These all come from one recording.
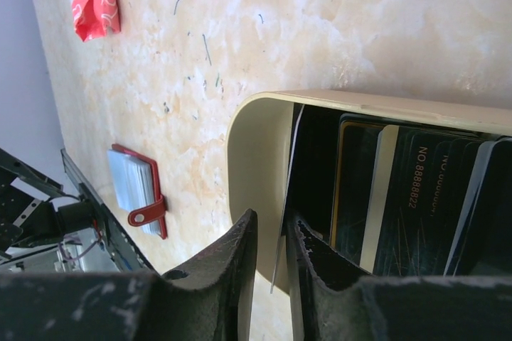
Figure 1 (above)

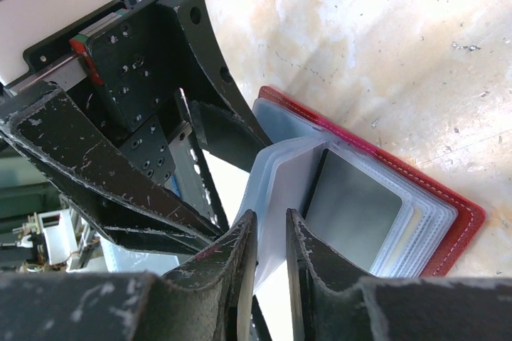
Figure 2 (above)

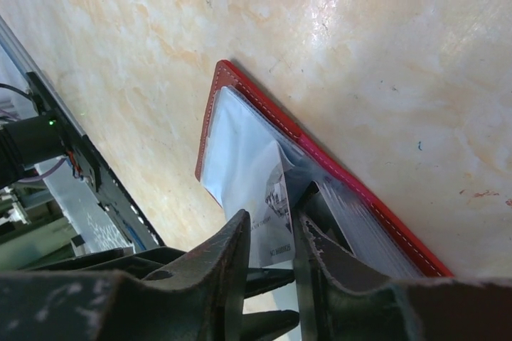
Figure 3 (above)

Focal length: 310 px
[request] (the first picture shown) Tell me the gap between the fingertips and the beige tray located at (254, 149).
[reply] ~4.2 centimeters
